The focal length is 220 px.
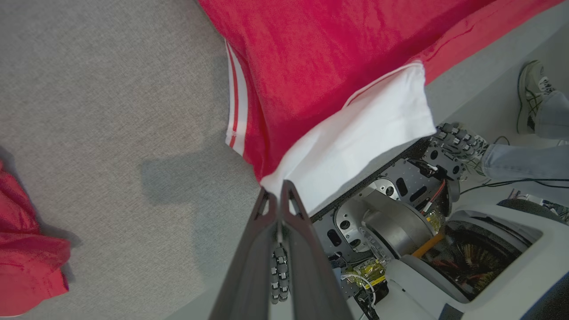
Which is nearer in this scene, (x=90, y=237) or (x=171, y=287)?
(x=90, y=237)

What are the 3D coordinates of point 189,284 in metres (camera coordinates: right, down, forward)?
(-0.108, 0.132, 0.247)

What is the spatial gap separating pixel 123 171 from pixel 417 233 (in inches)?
18.43

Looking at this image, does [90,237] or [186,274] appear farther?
[186,274]

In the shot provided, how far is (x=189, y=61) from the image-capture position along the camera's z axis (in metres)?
0.177

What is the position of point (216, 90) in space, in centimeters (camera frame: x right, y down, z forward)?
(-5.8, -6.9, 19.0)

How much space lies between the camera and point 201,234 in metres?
0.230

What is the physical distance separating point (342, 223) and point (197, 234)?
0.404 meters

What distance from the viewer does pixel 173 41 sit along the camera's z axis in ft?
0.554

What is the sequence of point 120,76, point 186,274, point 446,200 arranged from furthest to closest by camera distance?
point 446,200 → point 186,274 → point 120,76

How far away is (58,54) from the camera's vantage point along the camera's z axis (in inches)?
5.84

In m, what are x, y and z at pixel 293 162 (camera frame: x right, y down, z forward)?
(0.005, -0.004, 0.118)

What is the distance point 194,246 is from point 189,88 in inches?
6.31

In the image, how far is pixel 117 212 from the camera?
192mm

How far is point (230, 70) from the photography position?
18.9cm

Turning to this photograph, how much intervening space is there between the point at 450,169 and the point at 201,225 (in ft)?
2.032

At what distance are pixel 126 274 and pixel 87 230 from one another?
61 mm

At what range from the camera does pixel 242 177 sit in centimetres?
22.6

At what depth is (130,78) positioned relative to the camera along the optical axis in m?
0.167

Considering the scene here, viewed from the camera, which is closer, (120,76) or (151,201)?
(120,76)

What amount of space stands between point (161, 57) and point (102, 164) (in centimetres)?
10.0

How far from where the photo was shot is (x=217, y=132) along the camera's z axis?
0.201m

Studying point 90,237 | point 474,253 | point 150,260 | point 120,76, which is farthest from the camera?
point 474,253
